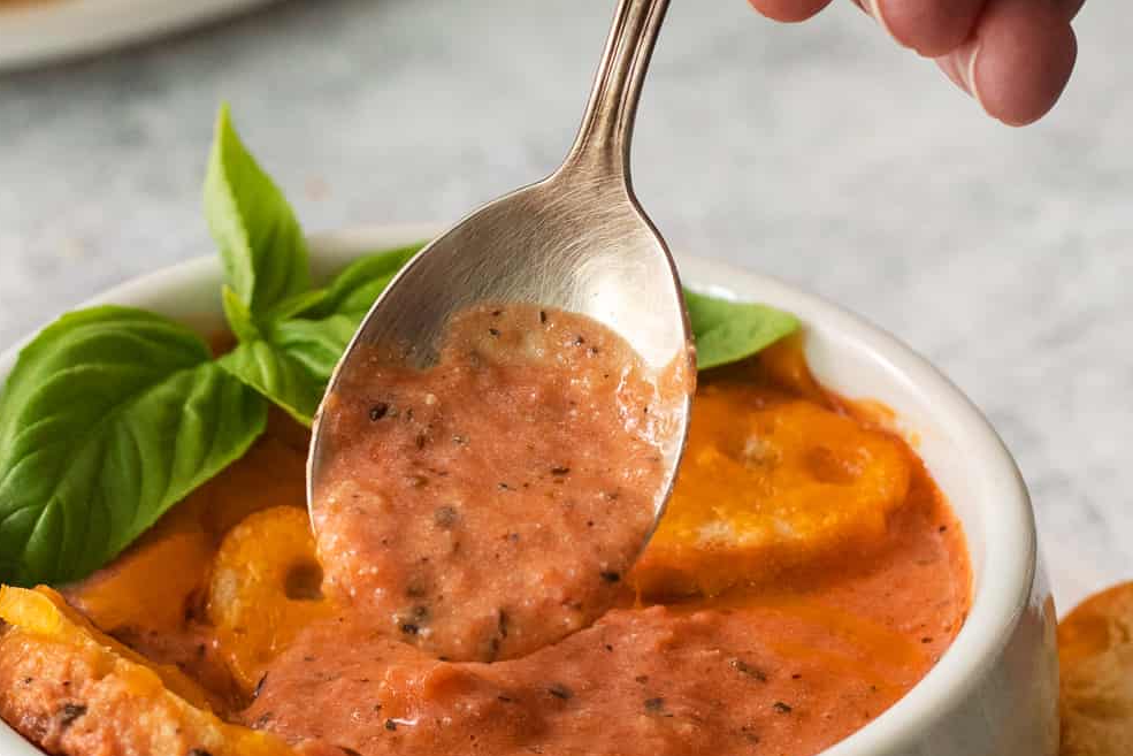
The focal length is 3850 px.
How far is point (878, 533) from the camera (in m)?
0.413
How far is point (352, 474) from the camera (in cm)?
41.2
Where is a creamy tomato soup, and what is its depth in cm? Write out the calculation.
Pixel: (531, 734)
Opposite edges: (9, 717), (962, 577)
Span in pixels = sqrt((962 - 9)**2 + (717 - 577)**2) = 963 px
Physical span ~ 9.8 cm
Distance from the camera = focal length * physical span / span in pixels = 3850 * 9.8 / 963 = 39.2 cm
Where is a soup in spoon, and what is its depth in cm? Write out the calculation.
Pixel: (494, 481)
Opposite edges: (341, 597), (643, 361)
Span in pixels = sqrt((643 - 341)**2 + (597 - 361)**2) = 383 px
Physical span ~ 4.1 cm
Distance from the camera = focal length * physical span / span in pixels = 3850 * 4.1 / 383 = 41.2 cm
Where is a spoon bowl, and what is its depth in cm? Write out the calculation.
Pixel: (542, 272)
Opposite edges: (364, 321), (674, 272)
Span in pixels = sqrt((674 - 364)**2 + (321 - 272)**2) = 314 px
Physical span ~ 3.5 cm
Distance from the camera = focal length * physical span / span in pixels = 3850 * 3.5 / 314 = 42.9 cm
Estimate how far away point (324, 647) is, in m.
0.399
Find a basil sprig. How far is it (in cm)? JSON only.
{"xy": [190, 401], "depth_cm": 42.2}
